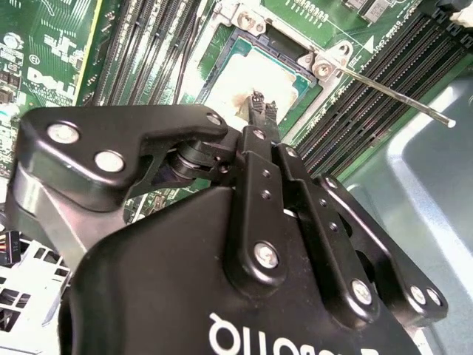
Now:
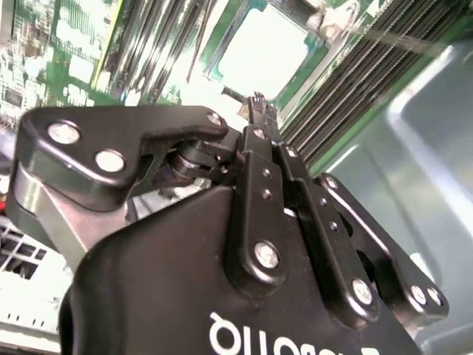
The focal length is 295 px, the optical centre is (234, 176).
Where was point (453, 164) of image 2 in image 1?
[460, 223]
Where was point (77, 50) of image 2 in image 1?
[51, 92]
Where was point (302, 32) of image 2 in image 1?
[290, 76]
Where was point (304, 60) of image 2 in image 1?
[296, 100]
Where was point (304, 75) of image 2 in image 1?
[296, 114]
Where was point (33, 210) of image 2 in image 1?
on the gripper
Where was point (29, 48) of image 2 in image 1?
[0, 94]
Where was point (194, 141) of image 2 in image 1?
on the gripper
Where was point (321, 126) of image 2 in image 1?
[316, 165]
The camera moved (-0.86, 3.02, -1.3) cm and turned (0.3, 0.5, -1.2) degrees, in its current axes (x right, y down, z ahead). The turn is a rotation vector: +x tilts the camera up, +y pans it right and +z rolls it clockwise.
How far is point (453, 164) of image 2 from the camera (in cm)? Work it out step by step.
Match in image 1: (460, 223)
Lens distortion: small
Without the rotation = (460, 223) rotated by (-0.3, -0.5, 1.2) degrees = (455, 229)
Parallax in y = 229 − 164 = 65 px
Pixels from centre = 229 − 176 = 53 px
Depth = (focal length × move down − pixels from centre × move ahead) ÷ parallax = (295 × 3.02 − 53 × (-1.3)) ÷ 65 = (890.9 − (-68.9)) ÷ 65 = 959.8 ÷ 65 = 14.8 cm
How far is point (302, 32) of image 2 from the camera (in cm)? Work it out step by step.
Match in image 1: (290, 76)
Lens distortion: small
Without the rotation = (290, 76) rotated by (-0.3, -0.5, 1.2) degrees = (289, 79)
Parallax in y = 79 − 32 = 47 px
Pixels from centre = 79 − 176 = -97 px
Depth = (focal length × move down − pixels from centre × move ahead) ÷ parallax = (295 × 3.02 − (-97) × (-1.3)) ÷ 47 = (890.9 − 126.1) ÷ 47 = 764.8 ÷ 47 = 16.3 cm
